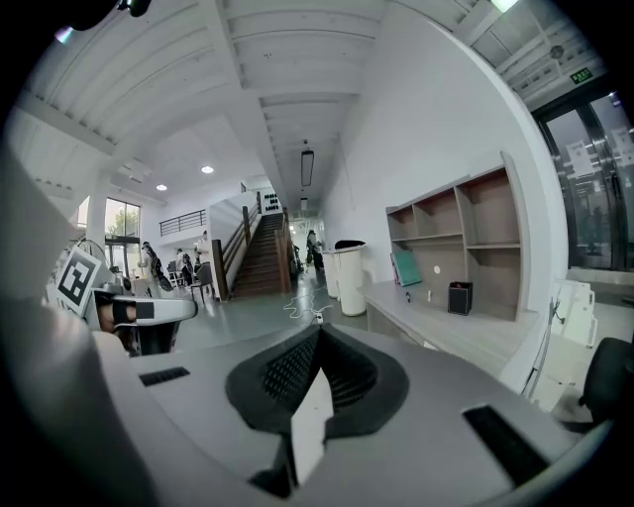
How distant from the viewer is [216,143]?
7.353ft

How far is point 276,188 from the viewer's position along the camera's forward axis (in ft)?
11.403

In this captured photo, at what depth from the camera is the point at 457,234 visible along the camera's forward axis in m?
0.541

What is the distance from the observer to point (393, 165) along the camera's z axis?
1075 mm

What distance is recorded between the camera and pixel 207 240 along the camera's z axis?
270.2 cm

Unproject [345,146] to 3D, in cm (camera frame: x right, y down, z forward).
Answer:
(36.2, -161.3, 197.5)

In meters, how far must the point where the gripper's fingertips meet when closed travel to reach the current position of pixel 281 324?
1.746

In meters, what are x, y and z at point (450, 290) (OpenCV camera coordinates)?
(0.542, 0.161, 0.506)

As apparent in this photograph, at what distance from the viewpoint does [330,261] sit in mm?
2193

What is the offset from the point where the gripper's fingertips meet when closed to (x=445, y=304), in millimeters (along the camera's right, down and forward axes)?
(614, 203, 482)

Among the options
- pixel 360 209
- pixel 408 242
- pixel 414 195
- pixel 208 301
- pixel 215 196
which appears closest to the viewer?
pixel 414 195

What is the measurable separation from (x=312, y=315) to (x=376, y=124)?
2.177m

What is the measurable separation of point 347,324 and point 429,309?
962 mm

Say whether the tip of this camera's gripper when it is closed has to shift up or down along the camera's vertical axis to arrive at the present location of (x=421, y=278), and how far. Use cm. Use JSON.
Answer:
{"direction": "down", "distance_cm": 14.3}

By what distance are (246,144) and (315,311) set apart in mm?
3480

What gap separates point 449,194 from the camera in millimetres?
623

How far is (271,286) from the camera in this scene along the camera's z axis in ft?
10.098

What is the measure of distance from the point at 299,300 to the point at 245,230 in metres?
3.064

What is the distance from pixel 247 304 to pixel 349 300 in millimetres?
1924

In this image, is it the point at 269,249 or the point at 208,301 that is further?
the point at 269,249

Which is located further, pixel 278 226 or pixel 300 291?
pixel 278 226

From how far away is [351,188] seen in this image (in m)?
2.115

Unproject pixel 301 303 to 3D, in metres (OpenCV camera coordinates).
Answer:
(-0.301, 0.783, 2.210)

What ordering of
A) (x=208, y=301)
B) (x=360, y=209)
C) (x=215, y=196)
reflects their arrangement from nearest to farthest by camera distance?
1. (x=360, y=209)
2. (x=208, y=301)
3. (x=215, y=196)

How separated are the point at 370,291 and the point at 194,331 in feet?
7.423

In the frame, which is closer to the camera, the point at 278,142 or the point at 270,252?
the point at 278,142

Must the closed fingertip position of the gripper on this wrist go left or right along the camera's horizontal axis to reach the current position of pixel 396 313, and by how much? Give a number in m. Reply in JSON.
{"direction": "right", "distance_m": 0.369}
